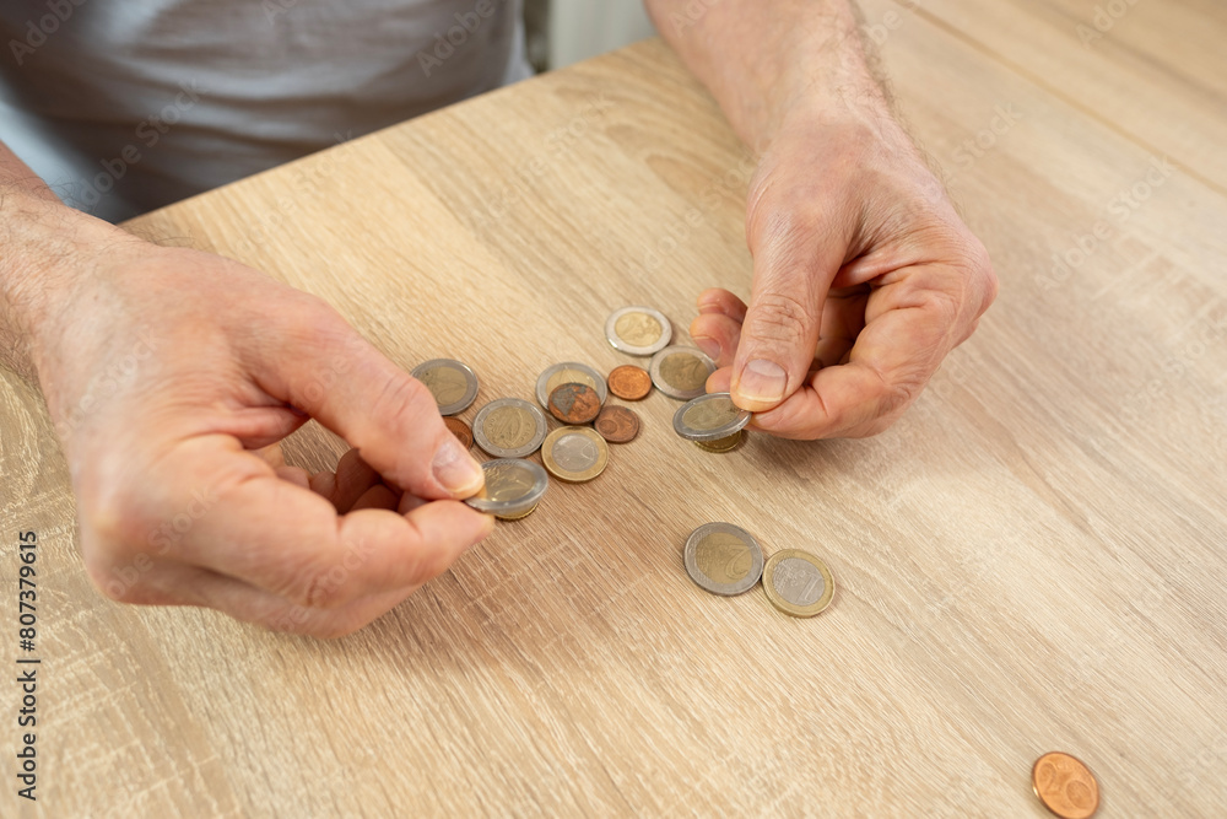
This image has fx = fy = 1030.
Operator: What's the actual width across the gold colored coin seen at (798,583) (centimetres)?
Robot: 2.3
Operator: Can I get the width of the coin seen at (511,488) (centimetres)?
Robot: 2.4
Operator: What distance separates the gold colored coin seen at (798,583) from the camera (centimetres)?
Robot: 31.8
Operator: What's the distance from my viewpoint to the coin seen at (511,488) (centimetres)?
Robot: 30.9
